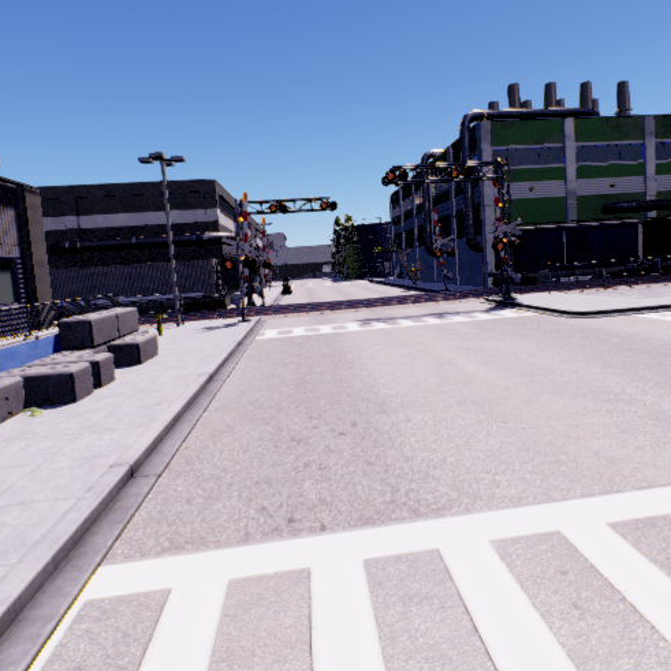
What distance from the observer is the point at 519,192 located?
125 feet

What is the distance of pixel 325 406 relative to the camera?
10.2 metres

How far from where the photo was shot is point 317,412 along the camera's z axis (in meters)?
9.84

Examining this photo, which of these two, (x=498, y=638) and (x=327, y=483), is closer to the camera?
(x=498, y=638)

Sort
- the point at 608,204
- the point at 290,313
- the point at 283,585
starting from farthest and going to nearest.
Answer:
the point at 608,204
the point at 290,313
the point at 283,585

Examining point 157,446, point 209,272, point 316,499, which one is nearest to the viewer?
point 316,499

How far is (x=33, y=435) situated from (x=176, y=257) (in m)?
30.1

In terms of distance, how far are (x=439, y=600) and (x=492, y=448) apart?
136 inches

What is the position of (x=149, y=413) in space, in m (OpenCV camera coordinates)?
(-4.01, 1.64, 9.88)

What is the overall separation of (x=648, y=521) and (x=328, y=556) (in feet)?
12.0

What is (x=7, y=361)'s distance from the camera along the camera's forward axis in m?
11.8

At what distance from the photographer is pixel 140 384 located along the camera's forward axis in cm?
1263

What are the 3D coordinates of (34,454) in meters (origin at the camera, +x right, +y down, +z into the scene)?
(-5.21, 2.02, 8.09)

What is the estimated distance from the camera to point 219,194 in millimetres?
38059

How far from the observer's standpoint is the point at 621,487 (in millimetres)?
5787

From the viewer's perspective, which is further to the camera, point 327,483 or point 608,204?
point 608,204

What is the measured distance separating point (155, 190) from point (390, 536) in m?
37.1

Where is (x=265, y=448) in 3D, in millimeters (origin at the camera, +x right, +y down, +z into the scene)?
(-1225, 1986, 8092)

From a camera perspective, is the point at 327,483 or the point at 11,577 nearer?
the point at 11,577

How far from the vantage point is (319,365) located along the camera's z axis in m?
14.4

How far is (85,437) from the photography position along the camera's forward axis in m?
8.69

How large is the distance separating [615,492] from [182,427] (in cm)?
773

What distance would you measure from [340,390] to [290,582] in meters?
6.80
